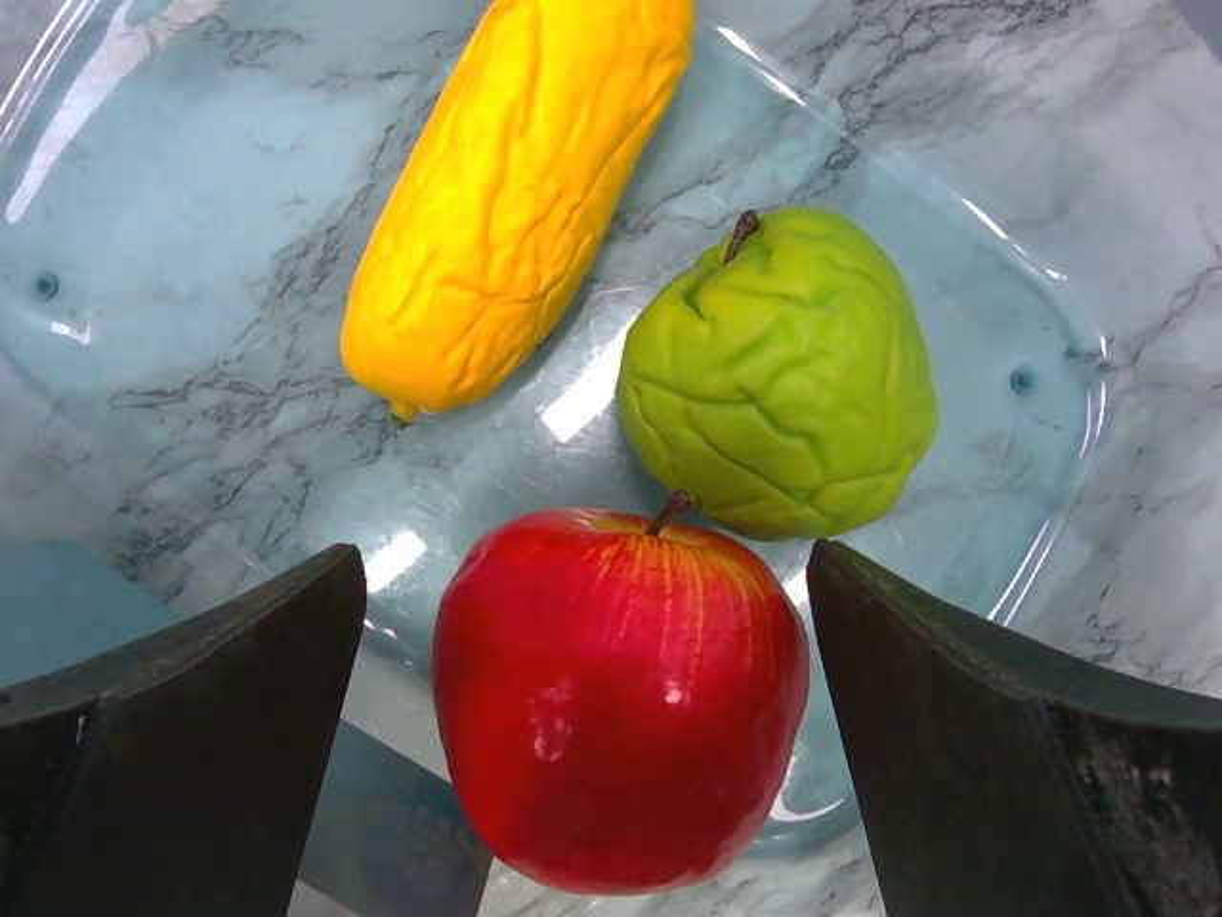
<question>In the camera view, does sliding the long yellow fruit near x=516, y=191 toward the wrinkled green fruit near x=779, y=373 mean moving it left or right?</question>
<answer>right</answer>
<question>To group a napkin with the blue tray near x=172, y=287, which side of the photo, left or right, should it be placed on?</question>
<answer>left</answer>
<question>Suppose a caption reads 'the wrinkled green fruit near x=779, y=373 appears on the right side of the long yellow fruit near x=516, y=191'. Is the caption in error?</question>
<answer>no</answer>
